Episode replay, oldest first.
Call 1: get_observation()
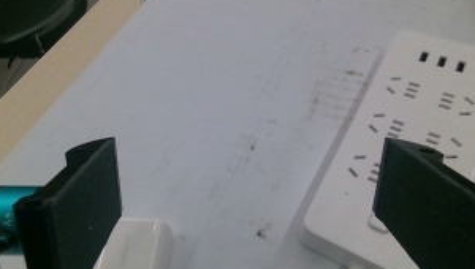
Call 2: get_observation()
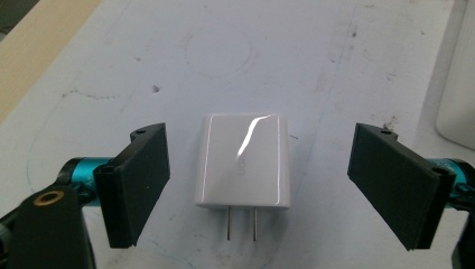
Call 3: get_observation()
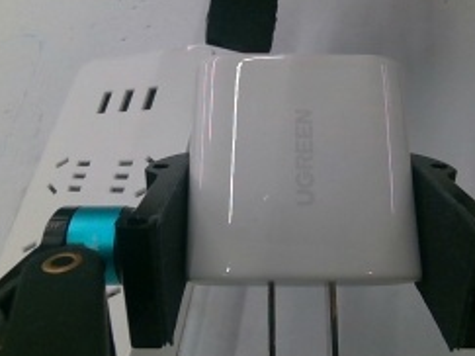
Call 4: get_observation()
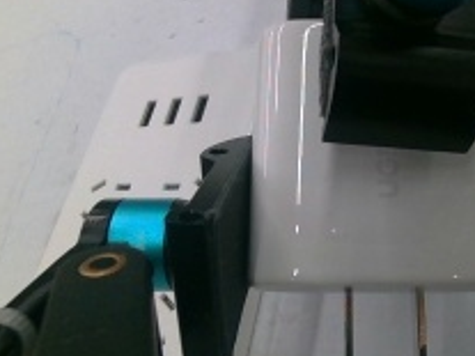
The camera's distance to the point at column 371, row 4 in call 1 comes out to 39.3 cm.
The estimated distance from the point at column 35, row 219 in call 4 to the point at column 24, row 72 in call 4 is 13.0 cm.
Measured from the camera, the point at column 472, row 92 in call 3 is 16.9 cm away.
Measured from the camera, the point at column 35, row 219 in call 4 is 28.4 cm away.
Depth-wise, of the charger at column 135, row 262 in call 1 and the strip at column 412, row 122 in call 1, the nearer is the charger.
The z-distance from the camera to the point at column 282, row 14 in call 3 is 23.4 cm.
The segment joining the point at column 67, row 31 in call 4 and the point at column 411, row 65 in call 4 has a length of 33.2 cm.
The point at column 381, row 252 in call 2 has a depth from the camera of 12.6 cm.
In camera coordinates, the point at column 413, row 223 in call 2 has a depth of 7.0 cm.
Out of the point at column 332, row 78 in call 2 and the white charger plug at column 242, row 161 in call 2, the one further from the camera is the point at column 332, row 78 in call 2.
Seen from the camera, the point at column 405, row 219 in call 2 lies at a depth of 7.4 cm.
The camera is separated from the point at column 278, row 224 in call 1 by 25.5 cm.
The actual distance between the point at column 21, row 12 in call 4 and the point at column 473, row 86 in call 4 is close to 41.1 cm.
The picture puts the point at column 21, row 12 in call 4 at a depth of 41.3 cm.
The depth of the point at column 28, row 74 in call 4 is 36.1 cm.
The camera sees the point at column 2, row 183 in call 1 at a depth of 29.3 cm.
